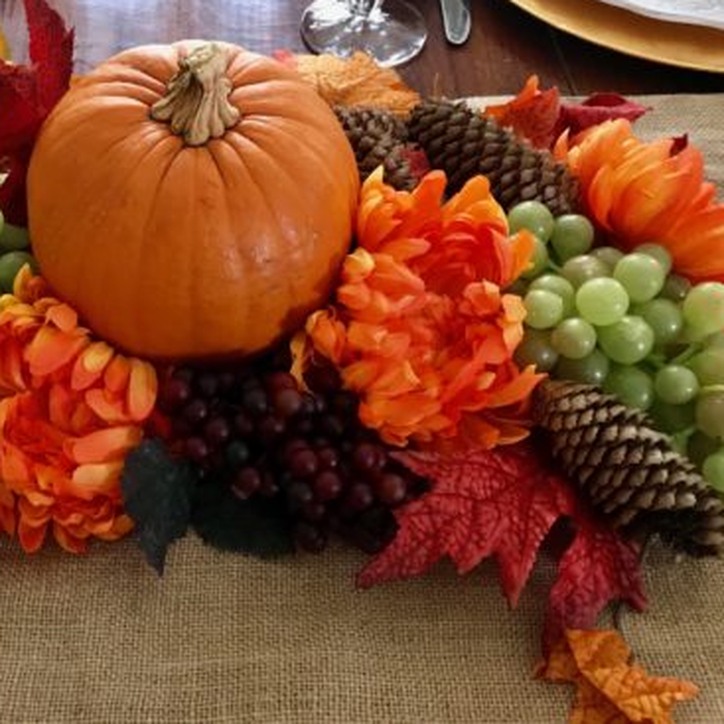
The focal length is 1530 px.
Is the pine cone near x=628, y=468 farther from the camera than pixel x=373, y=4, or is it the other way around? pixel x=373, y=4
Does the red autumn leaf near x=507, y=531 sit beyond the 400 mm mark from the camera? yep
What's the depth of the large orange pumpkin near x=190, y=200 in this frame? 638 mm
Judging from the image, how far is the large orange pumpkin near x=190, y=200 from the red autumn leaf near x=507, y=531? 191 mm
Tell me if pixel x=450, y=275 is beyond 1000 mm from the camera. nope
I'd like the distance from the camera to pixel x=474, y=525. 635 mm
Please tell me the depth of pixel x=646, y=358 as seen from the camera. 673 mm
